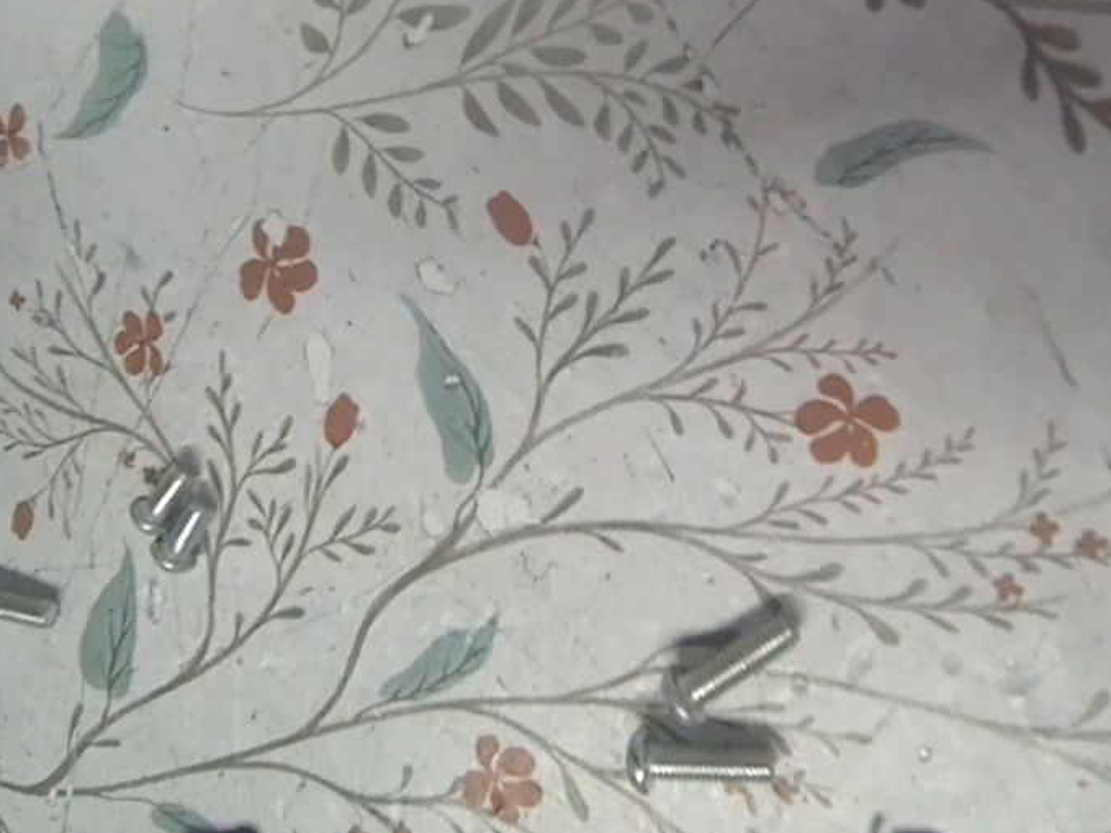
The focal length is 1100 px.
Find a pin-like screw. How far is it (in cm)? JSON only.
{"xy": [674, 748], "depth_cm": 18.2}
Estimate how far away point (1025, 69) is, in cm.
15.7
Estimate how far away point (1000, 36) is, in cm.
15.8
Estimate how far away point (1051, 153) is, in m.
0.157
